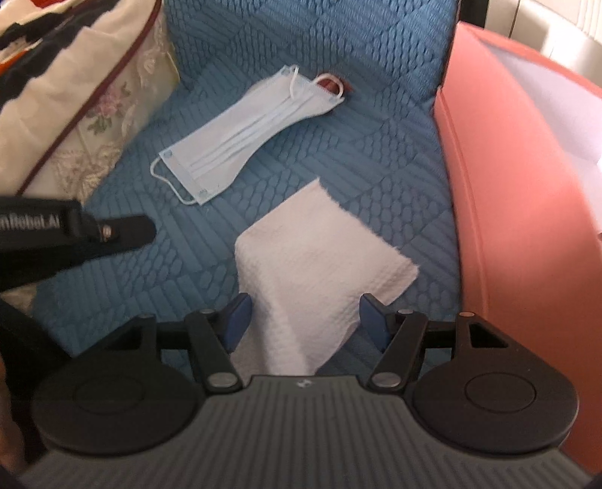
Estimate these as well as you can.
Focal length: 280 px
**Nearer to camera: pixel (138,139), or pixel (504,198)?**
Pixel (504,198).

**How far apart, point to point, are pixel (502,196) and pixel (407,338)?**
109mm.

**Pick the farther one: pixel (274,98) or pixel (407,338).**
Pixel (274,98).

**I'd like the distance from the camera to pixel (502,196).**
129mm.

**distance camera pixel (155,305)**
177mm.

